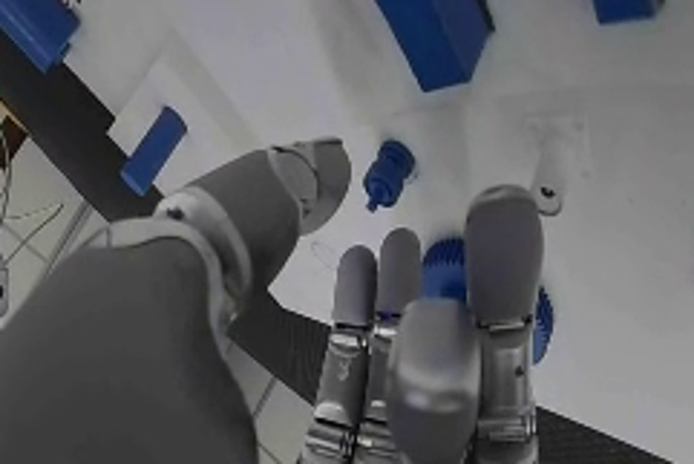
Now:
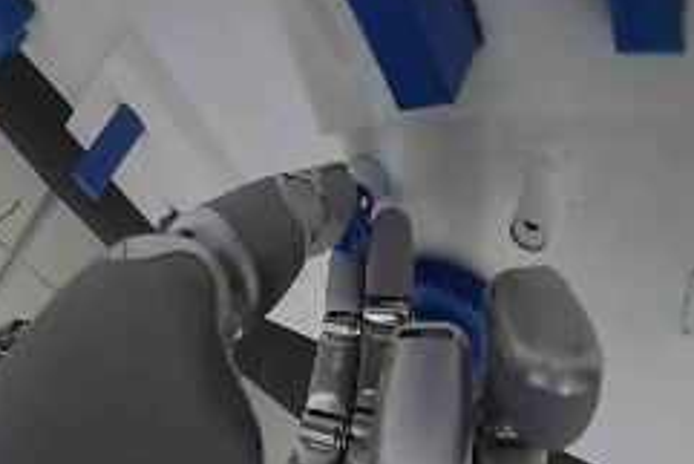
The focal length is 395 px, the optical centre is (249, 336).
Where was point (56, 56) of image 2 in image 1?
[100, 66]
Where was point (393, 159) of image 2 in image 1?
[419, 142]
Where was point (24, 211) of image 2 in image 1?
[65, 216]
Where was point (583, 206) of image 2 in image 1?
[594, 173]
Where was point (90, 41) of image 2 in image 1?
[134, 50]
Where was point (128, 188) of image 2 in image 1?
[169, 189]
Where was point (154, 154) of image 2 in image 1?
[195, 152]
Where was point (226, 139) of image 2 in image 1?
[265, 135]
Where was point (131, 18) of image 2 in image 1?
[175, 26]
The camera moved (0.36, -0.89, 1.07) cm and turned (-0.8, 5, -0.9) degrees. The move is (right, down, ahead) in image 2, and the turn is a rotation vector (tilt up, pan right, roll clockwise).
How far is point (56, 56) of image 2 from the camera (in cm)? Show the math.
Same point in image 1: (100, 66)
Lens distortion: too large to triangulate
Estimated depth ≈ 20.0 cm
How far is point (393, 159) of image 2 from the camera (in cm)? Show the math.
Same point in image 1: (419, 142)
Lens distortion: too large to triangulate
Estimated depth ≈ 11.1 cm
